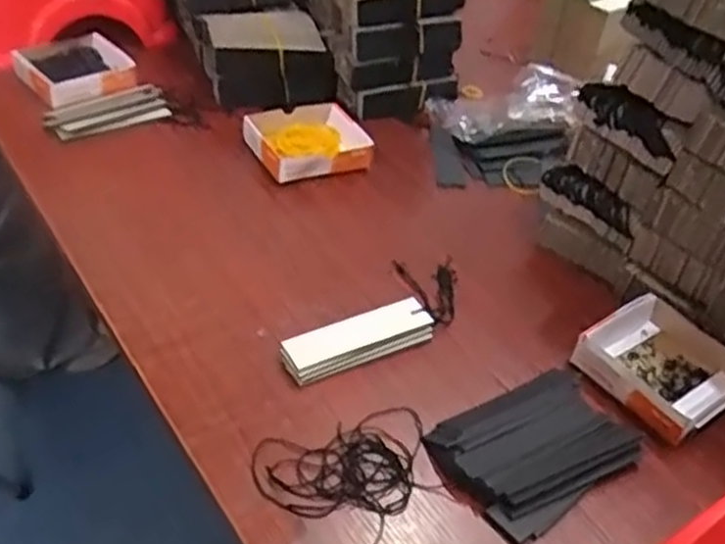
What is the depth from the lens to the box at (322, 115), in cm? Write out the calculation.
Opposite edges: (253, 153), (368, 133)
True span parallel to the image plane ≈ 12.8 cm
Span in pixels = √((368 − 253)² + (153 − 133)²) = 117 px
Focal length ≈ 770 px
Distance from the camera = focal length × true span / span in pixels = 770 × 12.8 / 117 = 84.2 cm
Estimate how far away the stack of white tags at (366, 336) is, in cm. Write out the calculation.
Opposite edges: (284, 366), (431, 315)
True span parallel to the image plane ≈ 12.8 cm
Span in pixels = √((431 − 284)² + (366 − 315)²) = 156 px
Distance from the camera = focal length × true span / span in pixels = 770 × 12.8 / 156 = 63.2 cm
